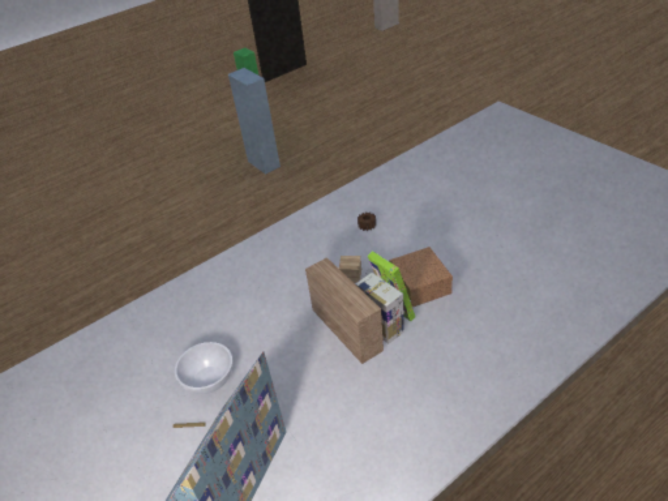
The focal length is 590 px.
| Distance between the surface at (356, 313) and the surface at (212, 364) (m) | 0.231 |
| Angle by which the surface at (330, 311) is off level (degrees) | 90 |
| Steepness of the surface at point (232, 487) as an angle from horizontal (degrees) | 90 |
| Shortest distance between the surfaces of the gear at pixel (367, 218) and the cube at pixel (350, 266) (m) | 0.098 |
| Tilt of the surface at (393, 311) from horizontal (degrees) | 90 |
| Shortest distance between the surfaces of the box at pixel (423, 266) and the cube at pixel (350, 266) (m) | 0.048 |
